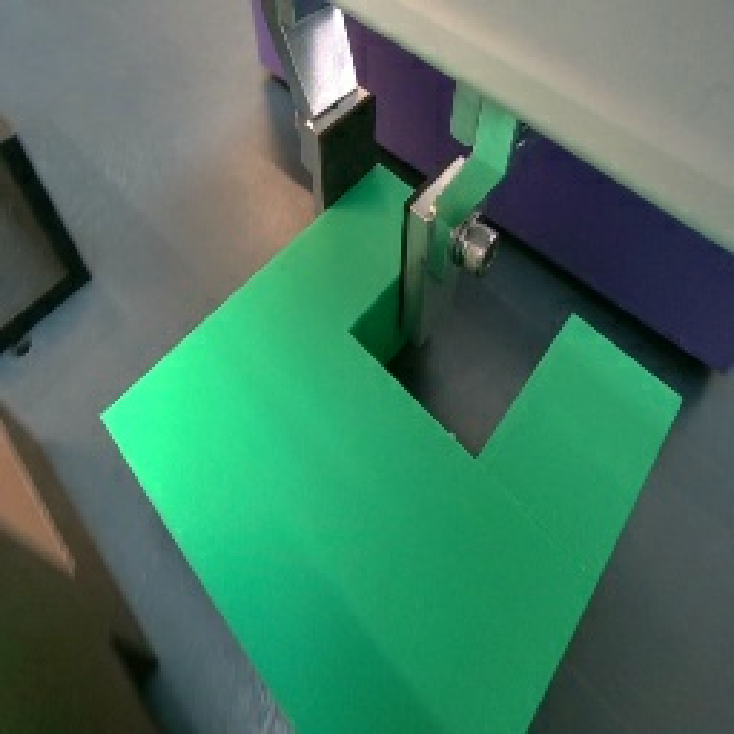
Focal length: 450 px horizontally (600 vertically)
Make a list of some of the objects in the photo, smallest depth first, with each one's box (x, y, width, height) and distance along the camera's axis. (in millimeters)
1. purple block: [252, 0, 482, 370]; 146 mm
2. black open box: [0, 120, 89, 233]; 171 mm

